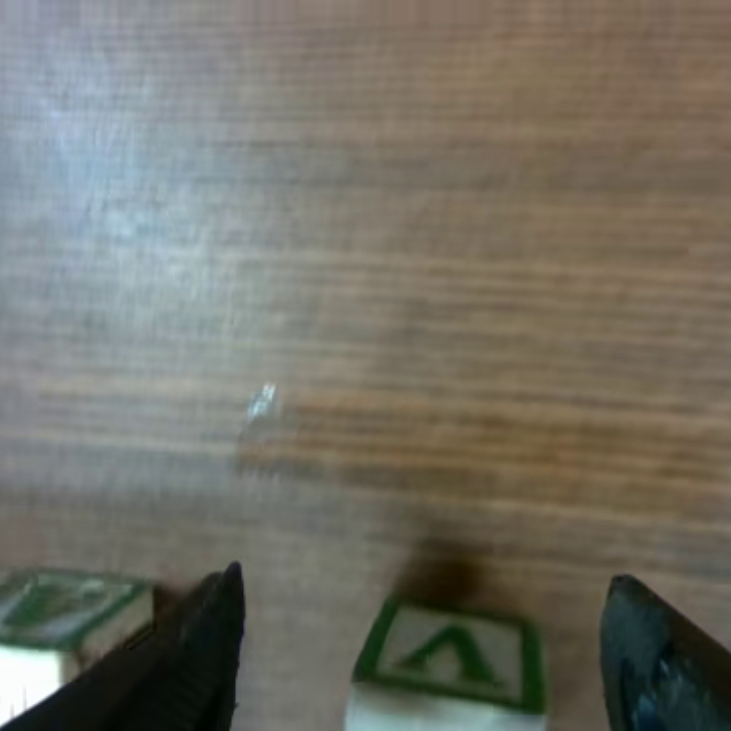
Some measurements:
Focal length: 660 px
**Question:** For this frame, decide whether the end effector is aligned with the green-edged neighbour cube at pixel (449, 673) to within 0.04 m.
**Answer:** Yes

